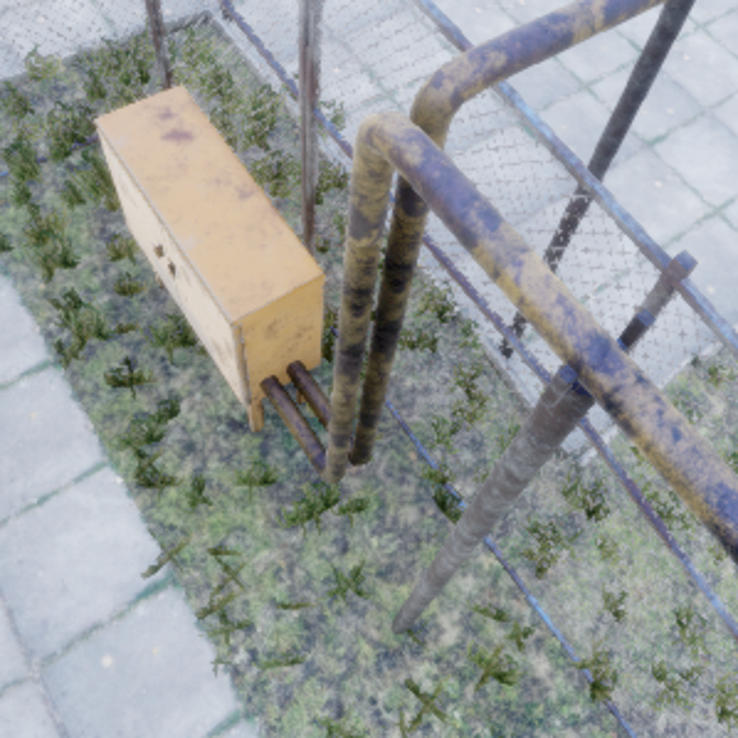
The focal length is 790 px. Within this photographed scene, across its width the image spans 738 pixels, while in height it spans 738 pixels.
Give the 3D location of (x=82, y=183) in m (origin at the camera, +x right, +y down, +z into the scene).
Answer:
(-2.62, -1.76, 7.30)

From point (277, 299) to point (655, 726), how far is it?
13.1 ft

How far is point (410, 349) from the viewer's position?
22.5ft

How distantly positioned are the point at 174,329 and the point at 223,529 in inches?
62.3

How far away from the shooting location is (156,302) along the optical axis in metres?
6.87

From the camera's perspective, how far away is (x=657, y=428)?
1.75m

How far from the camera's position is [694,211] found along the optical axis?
7675 mm

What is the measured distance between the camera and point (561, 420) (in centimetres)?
209

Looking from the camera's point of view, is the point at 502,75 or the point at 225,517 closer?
the point at 502,75

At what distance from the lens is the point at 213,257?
4713mm

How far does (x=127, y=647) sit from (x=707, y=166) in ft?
22.6

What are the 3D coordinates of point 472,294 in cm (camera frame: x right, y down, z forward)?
(58, -43, 428)

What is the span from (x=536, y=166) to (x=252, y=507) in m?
4.28

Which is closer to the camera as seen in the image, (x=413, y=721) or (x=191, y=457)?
(x=413, y=721)

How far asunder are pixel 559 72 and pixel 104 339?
551 cm

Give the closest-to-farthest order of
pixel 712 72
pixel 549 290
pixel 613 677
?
pixel 549 290
pixel 613 677
pixel 712 72

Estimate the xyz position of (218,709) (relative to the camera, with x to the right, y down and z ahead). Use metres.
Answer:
(-0.96, 2.16, 5.73)

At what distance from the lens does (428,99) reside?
2.21m

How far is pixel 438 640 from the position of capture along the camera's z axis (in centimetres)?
597

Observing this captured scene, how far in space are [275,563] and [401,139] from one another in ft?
15.0

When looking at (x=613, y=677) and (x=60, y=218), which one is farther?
(x=60, y=218)

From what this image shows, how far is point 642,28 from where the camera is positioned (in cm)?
874

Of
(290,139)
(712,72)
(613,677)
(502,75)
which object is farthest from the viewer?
(712,72)
